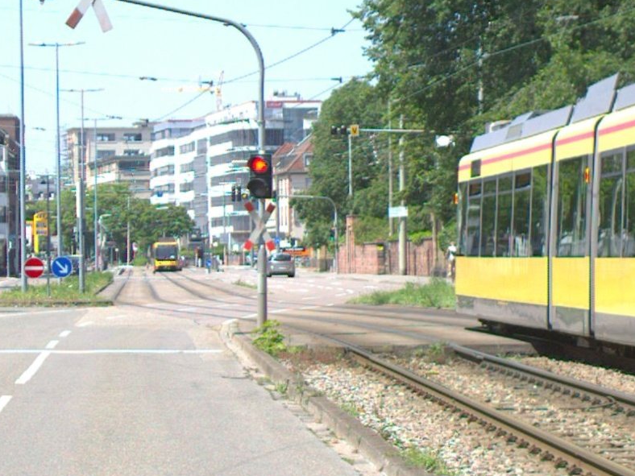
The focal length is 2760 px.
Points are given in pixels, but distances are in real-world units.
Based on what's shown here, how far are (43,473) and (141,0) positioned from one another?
27396 mm

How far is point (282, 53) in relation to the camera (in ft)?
150

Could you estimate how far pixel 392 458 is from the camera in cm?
1968

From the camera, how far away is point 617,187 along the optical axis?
33.7m

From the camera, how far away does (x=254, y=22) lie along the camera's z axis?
150 ft

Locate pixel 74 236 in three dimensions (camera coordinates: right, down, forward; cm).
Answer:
(-682, -4, 7737)

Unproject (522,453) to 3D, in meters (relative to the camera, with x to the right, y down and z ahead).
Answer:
(1.54, 1.61, 20.90)

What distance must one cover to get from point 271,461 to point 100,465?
130 cm

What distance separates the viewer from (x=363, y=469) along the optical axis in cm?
1924

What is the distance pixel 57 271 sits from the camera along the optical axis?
77.5 meters

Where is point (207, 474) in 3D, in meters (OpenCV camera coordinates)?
(-0.74, 1.58, 18.54)

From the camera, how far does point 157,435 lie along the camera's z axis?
889 inches

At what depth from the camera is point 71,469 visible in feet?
62.1

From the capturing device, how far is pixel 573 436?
23.1 metres
